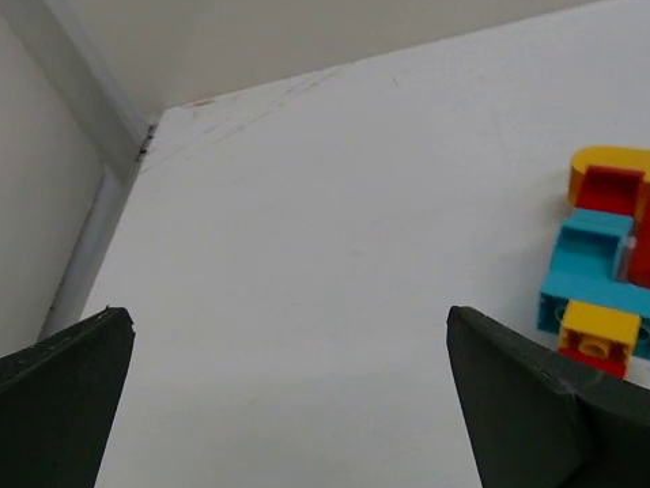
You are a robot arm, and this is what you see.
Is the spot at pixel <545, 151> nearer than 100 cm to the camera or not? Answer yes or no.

Yes

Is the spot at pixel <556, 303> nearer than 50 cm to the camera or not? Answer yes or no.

Yes

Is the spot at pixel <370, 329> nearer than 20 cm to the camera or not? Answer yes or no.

No

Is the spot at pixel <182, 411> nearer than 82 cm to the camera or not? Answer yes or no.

Yes

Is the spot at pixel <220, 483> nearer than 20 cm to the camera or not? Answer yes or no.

No

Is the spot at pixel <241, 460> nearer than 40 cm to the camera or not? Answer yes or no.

Yes

